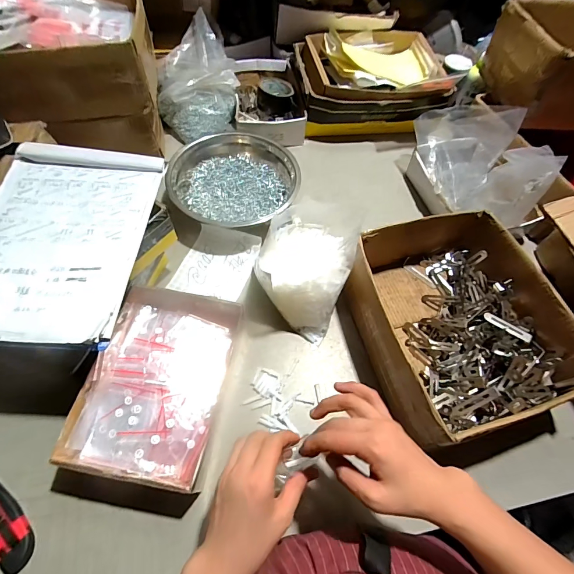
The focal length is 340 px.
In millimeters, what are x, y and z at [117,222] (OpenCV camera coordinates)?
(-231, -88, 461)

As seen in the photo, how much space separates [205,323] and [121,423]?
17.7 cm

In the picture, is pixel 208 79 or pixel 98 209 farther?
pixel 208 79

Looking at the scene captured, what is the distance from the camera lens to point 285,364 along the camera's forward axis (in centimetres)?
55.0

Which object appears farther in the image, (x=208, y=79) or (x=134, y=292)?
(x=208, y=79)

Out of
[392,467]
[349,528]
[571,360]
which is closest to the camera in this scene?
[392,467]

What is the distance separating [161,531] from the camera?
16.76 inches

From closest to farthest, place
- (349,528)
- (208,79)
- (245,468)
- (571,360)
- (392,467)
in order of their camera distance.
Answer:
(392,467), (245,468), (349,528), (571,360), (208,79)

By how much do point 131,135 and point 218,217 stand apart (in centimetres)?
24.5

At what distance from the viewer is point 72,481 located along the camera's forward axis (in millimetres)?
448

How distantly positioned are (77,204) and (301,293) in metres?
0.34

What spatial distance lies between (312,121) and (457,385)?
0.63 meters

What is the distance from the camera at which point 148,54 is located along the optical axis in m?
0.63

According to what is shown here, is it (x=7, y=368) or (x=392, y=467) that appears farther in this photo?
(x=7, y=368)

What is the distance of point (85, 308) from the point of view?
0.40m

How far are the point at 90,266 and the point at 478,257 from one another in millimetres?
598

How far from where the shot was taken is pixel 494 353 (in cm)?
51.8

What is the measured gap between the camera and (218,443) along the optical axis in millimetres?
477

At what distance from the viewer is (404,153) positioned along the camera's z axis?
2.568 ft

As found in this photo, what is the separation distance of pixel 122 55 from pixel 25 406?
0.57 meters

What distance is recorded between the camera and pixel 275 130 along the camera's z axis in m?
0.76

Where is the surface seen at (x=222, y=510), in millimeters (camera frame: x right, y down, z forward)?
(-63, 220, 334)

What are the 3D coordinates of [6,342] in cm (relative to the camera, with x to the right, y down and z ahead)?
(-31.6, 6.2, 38.3)
